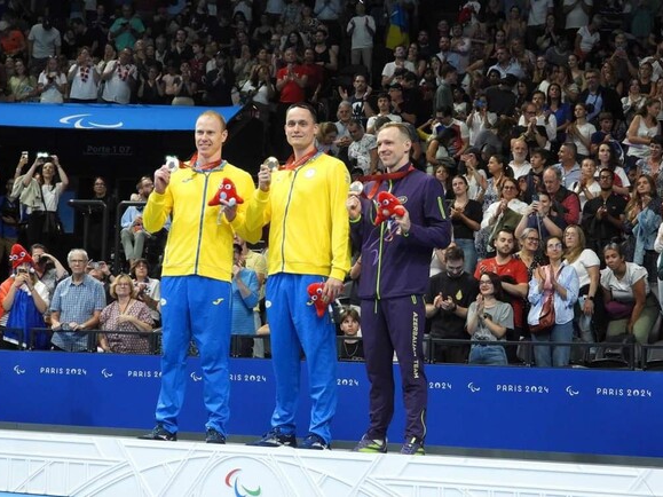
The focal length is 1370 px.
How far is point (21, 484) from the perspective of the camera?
7350 mm

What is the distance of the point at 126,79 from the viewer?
62.5 feet

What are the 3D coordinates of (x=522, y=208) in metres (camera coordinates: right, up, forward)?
(1.81, 0.37, 12.96)

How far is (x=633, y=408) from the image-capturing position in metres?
10.8

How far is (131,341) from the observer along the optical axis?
12.4 metres

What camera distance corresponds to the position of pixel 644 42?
60.1 ft

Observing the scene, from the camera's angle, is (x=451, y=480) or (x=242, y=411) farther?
(x=242, y=411)

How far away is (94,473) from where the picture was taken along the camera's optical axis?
7.23m

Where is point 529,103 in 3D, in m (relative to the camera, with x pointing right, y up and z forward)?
(2.28, 1.67, 15.72)

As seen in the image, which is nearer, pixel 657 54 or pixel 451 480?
pixel 451 480

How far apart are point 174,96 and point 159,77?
48 centimetres

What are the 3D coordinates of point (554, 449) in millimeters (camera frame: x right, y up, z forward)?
(1808, -1627, 11065)

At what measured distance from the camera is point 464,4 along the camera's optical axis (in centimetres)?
2087

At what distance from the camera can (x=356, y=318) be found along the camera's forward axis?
11.9 m

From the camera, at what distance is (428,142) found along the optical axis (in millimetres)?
15913

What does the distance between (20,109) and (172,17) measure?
3.77 m

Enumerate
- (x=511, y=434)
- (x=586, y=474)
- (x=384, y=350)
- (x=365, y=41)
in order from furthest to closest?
(x=365, y=41) > (x=511, y=434) > (x=384, y=350) > (x=586, y=474)

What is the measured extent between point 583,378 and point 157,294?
4.49 metres

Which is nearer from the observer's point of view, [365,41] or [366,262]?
[366,262]

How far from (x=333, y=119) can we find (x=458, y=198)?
5136mm

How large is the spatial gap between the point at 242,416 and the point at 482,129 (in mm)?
5458

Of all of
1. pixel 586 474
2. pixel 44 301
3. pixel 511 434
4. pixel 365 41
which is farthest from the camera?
pixel 365 41

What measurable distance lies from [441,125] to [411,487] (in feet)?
32.6
